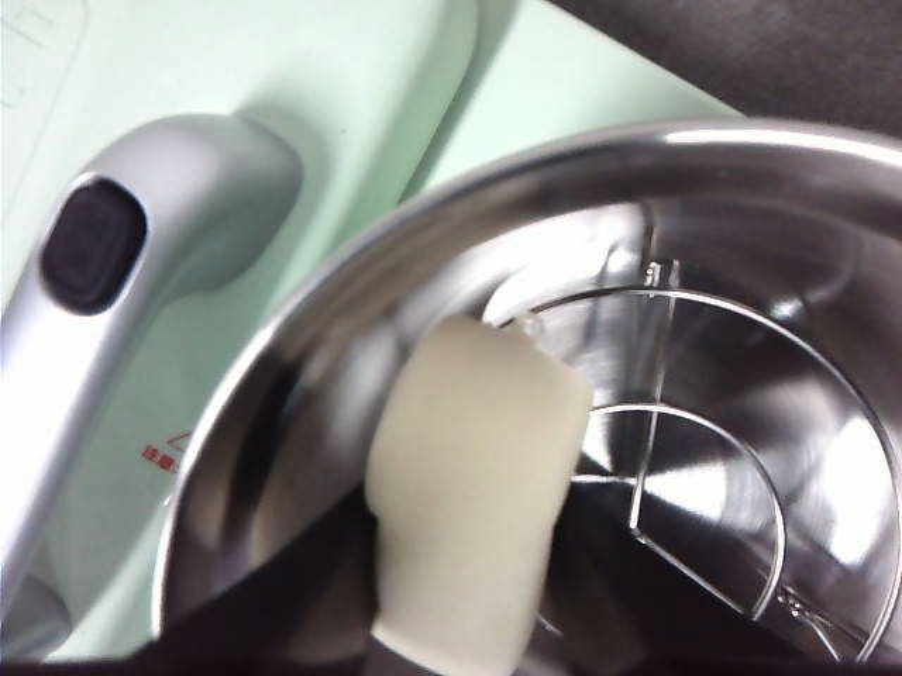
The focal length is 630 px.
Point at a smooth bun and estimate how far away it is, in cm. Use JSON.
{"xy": [472, 480], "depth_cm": 9.9}
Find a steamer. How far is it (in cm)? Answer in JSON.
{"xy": [424, 211], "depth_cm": 8.6}
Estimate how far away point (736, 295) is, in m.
0.14
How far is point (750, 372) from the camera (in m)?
0.15
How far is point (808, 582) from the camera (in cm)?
15.0
